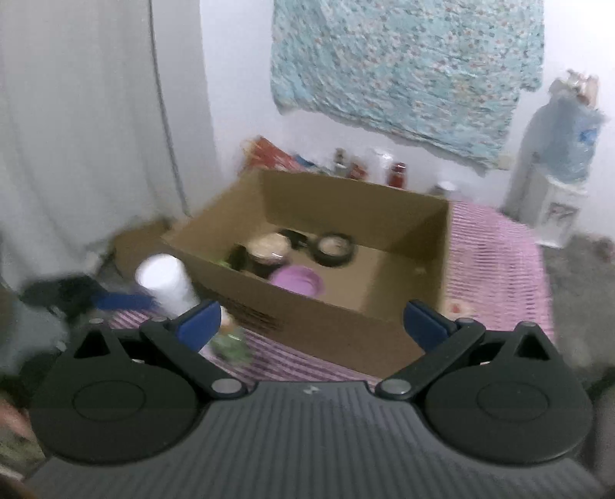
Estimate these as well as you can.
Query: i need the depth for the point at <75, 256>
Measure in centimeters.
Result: 86.1 cm or so.
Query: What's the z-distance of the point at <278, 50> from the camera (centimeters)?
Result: That's 133.2 cm.
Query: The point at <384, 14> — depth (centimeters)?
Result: The camera is 107.4 cm from the point at <384, 14>.
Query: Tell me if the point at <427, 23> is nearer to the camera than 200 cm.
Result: yes
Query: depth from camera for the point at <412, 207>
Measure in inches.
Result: Depth: 16.4 in.
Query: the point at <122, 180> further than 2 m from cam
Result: no
